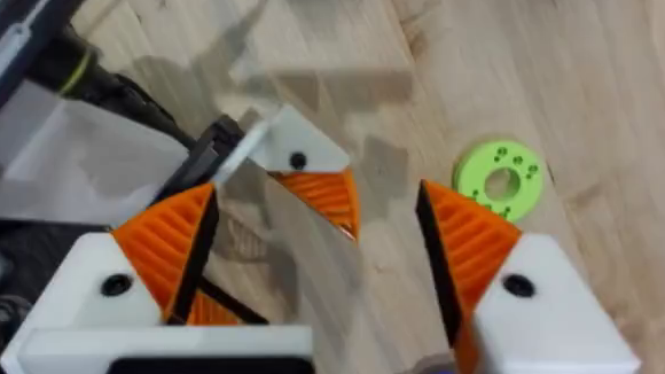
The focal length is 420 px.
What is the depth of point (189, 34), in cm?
40.6
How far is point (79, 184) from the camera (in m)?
0.187
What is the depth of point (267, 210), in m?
0.447
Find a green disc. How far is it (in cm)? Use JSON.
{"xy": [501, 157], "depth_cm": 42.0}
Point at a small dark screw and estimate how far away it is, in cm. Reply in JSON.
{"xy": [519, 282], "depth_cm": 11.6}
